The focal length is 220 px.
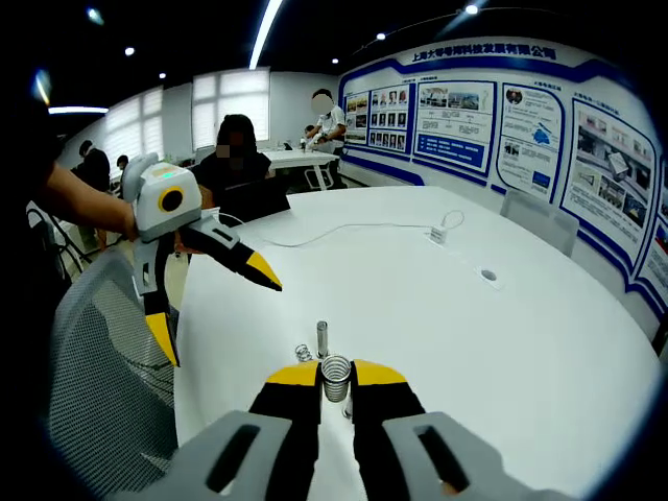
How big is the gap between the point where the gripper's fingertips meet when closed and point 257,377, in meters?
0.159

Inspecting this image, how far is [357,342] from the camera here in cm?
27.4

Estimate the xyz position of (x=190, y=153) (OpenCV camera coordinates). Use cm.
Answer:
(-296.3, -208.6, 330.8)

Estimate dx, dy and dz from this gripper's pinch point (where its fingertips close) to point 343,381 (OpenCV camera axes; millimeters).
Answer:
(-1, 5, -20)

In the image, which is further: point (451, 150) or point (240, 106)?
point (240, 106)

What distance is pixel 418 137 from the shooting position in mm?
2456

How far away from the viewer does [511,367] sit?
0.697 ft

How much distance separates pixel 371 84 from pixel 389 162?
154.6 cm

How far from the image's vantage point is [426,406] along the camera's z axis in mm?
191

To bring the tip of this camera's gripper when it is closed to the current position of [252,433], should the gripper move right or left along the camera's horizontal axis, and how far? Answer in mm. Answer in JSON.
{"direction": "left", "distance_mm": 30}

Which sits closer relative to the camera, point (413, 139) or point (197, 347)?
point (197, 347)

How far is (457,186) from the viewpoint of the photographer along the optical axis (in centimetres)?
216.4

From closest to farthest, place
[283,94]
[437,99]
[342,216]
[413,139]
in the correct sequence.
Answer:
[342,216] → [437,99] → [413,139] → [283,94]

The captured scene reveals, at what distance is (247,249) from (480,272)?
0.459 m

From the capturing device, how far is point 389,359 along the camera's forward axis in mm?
251

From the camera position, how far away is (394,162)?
10.073 feet

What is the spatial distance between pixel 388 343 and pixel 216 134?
4.737m

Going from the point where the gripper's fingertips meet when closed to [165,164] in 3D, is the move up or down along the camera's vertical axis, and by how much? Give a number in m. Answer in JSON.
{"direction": "up", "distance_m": 0.155}

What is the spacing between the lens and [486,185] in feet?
5.914

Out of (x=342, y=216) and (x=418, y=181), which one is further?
(x=418, y=181)

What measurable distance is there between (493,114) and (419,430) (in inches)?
98.50

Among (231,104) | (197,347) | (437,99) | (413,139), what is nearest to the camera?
(197,347)

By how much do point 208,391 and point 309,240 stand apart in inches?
15.27

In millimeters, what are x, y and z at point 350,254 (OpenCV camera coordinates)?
(25, -8, 464)

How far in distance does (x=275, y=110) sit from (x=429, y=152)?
10.632 ft

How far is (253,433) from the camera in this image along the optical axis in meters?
0.046

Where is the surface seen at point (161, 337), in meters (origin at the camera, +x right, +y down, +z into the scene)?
(-0.147, 0.066, 0.129)
